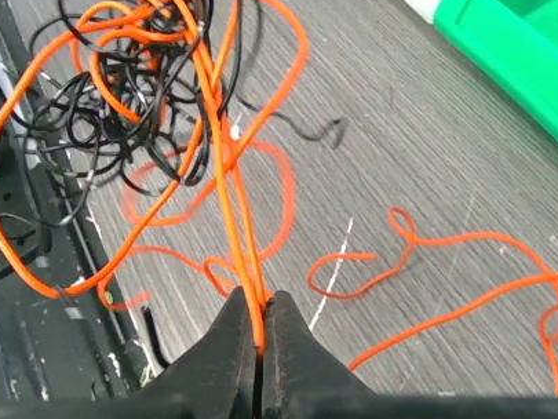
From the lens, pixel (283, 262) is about 30.6 cm away.
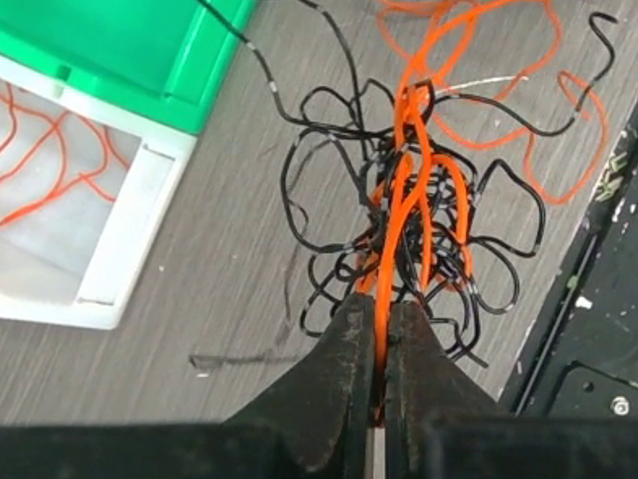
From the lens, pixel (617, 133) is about 38.9 cm away.
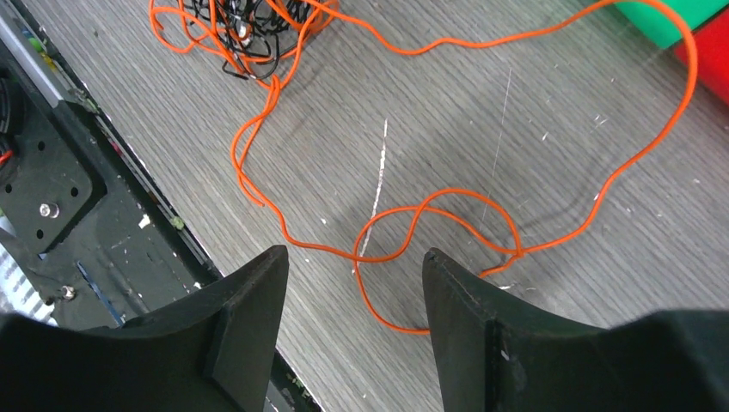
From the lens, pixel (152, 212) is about 22.7 cm away.
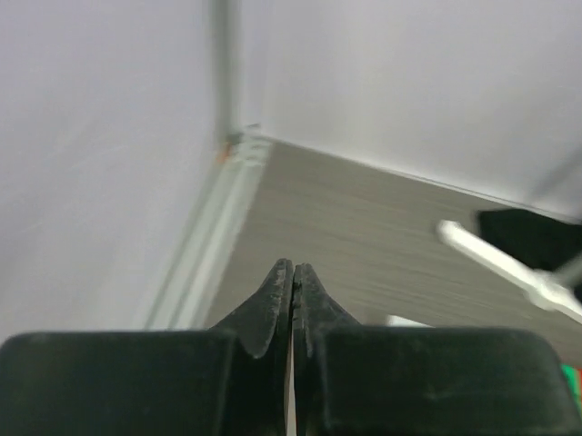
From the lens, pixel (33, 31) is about 24.5 cm away.
